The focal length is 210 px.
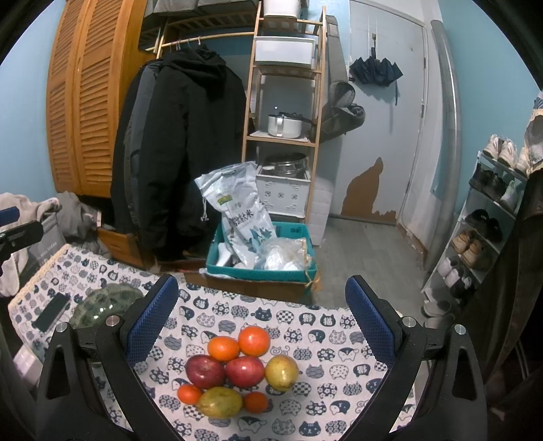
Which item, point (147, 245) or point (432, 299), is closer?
point (147, 245)

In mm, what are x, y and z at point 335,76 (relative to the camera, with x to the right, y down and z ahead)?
(304, -596, 686)

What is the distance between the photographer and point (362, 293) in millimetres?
90

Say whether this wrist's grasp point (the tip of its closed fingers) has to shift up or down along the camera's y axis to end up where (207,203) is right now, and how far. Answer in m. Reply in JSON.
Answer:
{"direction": "up", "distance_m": 0.091}

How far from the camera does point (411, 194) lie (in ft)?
4.881

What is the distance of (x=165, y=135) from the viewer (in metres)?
0.603

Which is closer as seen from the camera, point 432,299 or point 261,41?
point 261,41

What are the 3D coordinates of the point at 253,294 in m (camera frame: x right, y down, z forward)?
(-0.030, 0.254, 0.676)

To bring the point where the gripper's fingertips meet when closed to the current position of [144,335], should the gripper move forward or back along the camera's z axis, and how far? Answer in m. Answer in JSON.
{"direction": "back", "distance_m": 0.060}

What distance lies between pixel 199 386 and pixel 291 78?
1220mm

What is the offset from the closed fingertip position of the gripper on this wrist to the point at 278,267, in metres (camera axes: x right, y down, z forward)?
(0.051, 0.116, 0.527)

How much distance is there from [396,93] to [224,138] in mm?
1225

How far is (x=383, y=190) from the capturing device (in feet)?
5.164

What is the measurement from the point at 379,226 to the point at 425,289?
0.806m

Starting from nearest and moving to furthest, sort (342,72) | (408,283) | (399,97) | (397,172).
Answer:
(342,72) → (408,283) → (399,97) → (397,172)

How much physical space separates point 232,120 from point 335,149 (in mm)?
579

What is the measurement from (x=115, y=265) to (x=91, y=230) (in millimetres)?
625

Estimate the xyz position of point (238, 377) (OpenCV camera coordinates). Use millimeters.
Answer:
(-40, 270, 281)

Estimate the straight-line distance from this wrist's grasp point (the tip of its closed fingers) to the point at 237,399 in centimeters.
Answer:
29.2

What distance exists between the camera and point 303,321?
0.440 m

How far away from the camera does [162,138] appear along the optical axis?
60.1 centimetres

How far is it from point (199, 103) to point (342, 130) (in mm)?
586

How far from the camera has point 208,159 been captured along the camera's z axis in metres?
0.699

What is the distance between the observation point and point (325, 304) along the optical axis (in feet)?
3.118

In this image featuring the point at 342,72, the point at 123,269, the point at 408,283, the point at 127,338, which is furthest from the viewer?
the point at 408,283

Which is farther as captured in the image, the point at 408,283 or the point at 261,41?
the point at 408,283

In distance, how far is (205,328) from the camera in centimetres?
41.4
